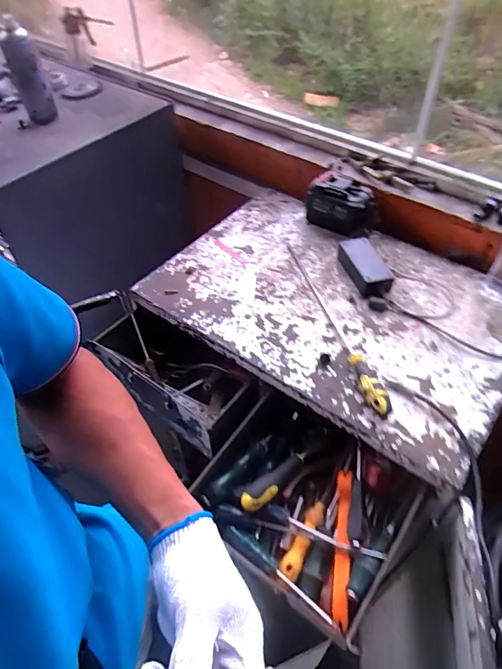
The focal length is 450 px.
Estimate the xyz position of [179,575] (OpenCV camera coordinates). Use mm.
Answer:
(-55, 185, 342)

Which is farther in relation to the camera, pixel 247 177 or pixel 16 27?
pixel 247 177

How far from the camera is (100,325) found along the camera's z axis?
2.536ft

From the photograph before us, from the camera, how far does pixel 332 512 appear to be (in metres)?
0.634

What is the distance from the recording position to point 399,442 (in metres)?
0.589

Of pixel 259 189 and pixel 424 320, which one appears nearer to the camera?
pixel 424 320

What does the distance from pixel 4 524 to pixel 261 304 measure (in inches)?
20.99

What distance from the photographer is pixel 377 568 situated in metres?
0.565

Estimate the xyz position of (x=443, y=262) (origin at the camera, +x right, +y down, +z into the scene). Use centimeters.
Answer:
(35.2, -13.2, 81.6)

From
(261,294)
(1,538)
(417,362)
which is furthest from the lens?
(261,294)

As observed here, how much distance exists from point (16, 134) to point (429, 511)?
3.312 ft

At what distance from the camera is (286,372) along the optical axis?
662 mm

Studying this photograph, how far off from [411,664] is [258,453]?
0.638m

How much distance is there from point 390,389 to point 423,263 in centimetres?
29.2

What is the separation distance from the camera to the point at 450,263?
81.7cm

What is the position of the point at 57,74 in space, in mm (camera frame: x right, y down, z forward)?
(-437, -586, 1010)

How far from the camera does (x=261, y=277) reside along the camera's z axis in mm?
789

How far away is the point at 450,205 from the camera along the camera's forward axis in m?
0.824

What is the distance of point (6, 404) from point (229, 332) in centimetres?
43.7

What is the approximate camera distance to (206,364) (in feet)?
2.630

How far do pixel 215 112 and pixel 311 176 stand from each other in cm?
30.3

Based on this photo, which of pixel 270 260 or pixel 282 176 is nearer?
pixel 270 260

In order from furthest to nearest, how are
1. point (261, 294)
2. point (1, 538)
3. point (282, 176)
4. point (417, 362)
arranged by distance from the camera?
point (282, 176) > point (261, 294) > point (417, 362) > point (1, 538)
